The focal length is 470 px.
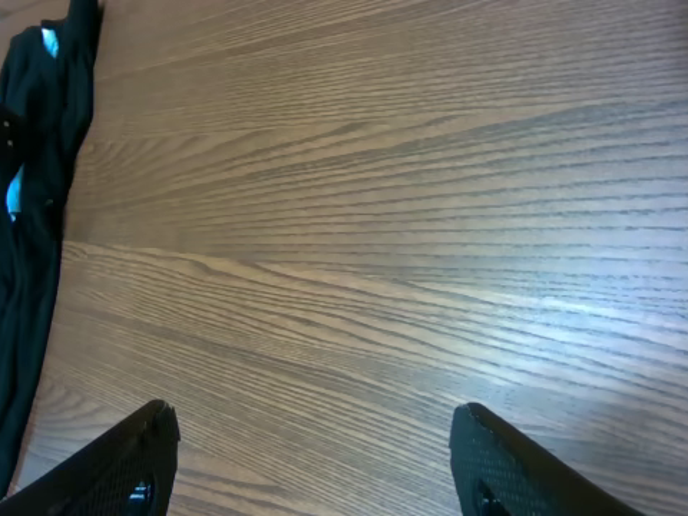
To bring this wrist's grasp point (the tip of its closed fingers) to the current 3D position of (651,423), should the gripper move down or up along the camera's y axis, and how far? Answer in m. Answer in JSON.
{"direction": "down", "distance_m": 0.050}

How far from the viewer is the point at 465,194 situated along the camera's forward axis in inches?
12.43

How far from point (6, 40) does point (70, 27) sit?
0.954 feet

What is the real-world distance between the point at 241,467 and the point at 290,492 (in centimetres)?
4.8

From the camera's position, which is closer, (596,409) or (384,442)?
(596,409)

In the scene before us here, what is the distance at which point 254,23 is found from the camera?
44.7 centimetres

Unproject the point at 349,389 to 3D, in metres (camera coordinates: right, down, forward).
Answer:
(0.003, 0.093, 0.330)

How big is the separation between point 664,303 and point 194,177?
0.384 m

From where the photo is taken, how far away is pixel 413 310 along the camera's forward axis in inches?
12.51

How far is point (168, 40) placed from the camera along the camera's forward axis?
1.679 feet

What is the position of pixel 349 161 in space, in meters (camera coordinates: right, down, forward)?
(0.003, -0.076, 0.364)

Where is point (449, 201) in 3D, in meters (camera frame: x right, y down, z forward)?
(0.071, -0.038, 0.319)

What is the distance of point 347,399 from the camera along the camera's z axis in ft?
1.077

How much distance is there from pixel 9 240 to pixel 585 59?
2.060ft

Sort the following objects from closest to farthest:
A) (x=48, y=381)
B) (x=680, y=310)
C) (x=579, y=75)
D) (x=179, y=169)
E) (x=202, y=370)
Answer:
(x=680, y=310) → (x=579, y=75) → (x=202, y=370) → (x=179, y=169) → (x=48, y=381)

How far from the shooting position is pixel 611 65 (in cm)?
28.8

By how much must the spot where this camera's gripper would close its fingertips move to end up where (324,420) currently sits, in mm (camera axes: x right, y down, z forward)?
(-8, 82, 239)

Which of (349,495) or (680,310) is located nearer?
(680,310)

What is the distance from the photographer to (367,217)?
0.348 meters

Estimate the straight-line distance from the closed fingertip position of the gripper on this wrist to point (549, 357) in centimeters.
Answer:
21.9

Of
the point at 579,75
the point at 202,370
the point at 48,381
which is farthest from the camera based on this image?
the point at 48,381

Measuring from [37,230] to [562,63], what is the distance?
0.555m

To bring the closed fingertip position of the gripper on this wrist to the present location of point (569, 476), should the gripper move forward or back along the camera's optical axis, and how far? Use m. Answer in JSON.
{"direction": "back", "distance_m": 0.030}

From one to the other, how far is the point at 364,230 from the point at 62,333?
0.389m

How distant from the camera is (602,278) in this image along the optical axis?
26.9cm

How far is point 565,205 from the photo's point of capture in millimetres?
286

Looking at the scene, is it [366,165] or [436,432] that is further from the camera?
[366,165]
